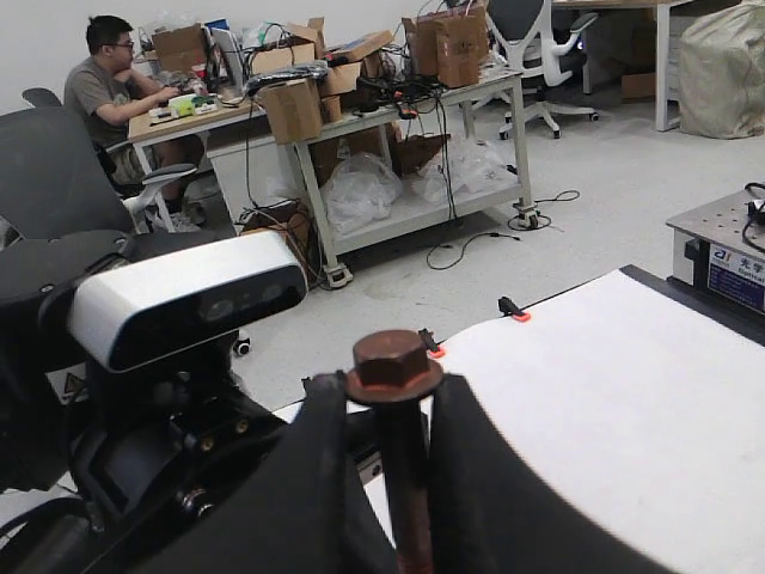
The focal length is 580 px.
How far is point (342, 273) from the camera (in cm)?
243.5
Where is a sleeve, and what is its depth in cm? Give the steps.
Position in the image: (91, 92)
Endpoints: (81, 73), (100, 107)
Apparent size = sqrt((100 - 81)^2 + (107 - 73)^2) = 39 px
Real size ≈ 18.2 cm
Depth = focal length * real size / apparent size = 580 * 18.2 / 39 = 270.7 cm
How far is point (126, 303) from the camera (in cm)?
16.4
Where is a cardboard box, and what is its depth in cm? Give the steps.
Position in the image: (291, 104)
Endpoints: (286, 83), (300, 140)
Apparent size = sqrt((300 - 286)^2 + (140 - 83)^2) = 59 px
Real size ≈ 20.3 cm
Depth = focal length * real size / apparent size = 580 * 20.3 / 59 = 199.6 cm
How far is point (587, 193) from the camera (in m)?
2.773
